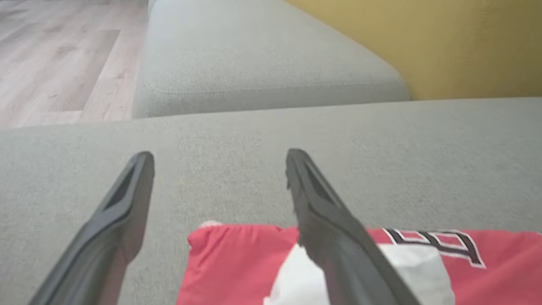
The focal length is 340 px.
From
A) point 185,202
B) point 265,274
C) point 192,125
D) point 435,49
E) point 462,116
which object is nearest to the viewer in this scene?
point 265,274

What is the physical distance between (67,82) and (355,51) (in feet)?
4.033

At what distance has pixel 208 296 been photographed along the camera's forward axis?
19.8cm

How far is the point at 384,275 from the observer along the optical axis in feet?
0.228

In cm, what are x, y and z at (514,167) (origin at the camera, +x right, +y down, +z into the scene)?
(24.5, 1.5, 37.6)

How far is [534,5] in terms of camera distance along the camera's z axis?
0.610 m

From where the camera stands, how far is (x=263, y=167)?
343 mm

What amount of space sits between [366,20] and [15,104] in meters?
1.285

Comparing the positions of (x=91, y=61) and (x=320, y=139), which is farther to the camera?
(x=91, y=61)

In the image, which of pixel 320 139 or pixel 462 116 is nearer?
pixel 320 139

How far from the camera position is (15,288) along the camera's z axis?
211 millimetres

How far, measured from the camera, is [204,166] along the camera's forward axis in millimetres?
337

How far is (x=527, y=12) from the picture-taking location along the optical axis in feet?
2.017

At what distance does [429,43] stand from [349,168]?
0.502 metres

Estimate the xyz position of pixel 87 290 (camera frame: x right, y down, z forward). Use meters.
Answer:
(-0.035, 0.027, 0.061)

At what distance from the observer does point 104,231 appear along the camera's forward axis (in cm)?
7.2

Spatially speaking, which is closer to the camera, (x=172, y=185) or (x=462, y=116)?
(x=172, y=185)

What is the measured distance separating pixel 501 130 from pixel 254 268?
0.388 m

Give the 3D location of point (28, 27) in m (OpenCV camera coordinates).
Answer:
(-1.722, -0.894, 2.102)

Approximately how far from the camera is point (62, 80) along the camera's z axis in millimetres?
1383

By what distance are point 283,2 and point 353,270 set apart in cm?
133.9

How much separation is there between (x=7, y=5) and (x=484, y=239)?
3782 mm

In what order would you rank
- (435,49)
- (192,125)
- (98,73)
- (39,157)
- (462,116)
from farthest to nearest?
(98,73), (435,49), (462,116), (192,125), (39,157)
